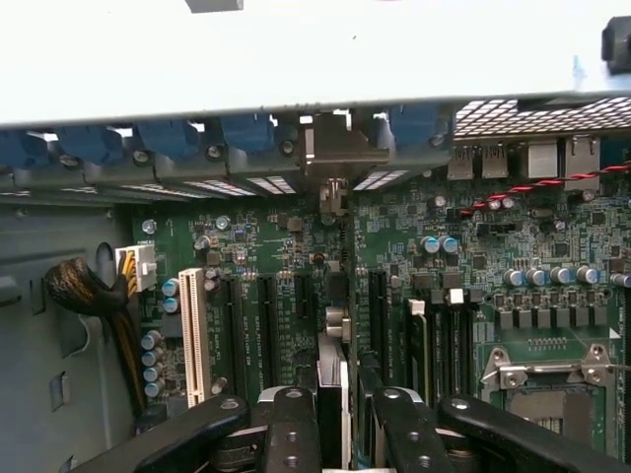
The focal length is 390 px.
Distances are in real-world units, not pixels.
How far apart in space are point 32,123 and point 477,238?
8.08 inches

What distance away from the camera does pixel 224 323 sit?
0.217 metres

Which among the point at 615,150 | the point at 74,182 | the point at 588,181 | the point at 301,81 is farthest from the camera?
the point at 615,150

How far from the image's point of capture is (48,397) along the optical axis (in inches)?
6.18

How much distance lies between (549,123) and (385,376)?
0.486 feet

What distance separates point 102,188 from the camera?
0.403 feet

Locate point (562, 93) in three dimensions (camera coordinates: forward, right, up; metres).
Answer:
(0.065, 0.042, 0.025)

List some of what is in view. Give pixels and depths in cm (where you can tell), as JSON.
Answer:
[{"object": "motherboard", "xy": [474, 267], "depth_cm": 21.6}, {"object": "gpu", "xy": [332, 379]}]

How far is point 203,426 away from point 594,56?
0.106m

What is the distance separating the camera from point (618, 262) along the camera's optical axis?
215 millimetres

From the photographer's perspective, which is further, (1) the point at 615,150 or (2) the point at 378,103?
(1) the point at 615,150

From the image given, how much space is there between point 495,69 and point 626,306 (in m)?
0.220

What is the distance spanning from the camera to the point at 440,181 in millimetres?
210

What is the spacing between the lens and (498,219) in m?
0.214

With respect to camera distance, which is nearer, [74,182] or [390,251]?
[74,182]

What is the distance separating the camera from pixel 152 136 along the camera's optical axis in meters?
0.093

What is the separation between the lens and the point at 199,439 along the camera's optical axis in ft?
0.285

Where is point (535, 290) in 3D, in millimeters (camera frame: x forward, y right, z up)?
(216, 124, -27)
